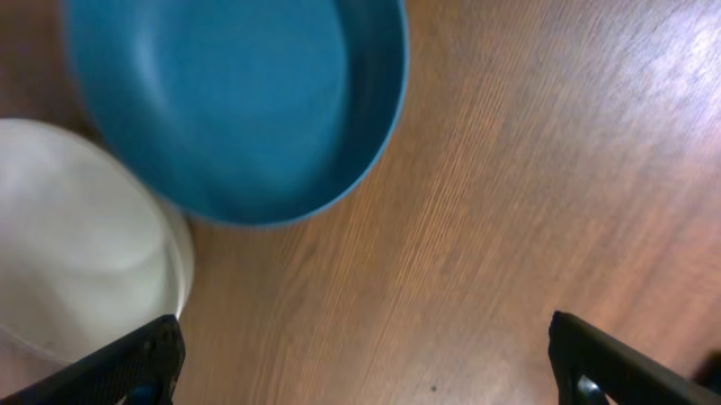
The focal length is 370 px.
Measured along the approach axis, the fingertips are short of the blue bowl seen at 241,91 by 19 centimetres.
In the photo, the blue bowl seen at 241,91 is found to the left of the gripper.
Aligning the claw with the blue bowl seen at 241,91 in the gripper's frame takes 8 centimetres to the left and 4 centimetres up.
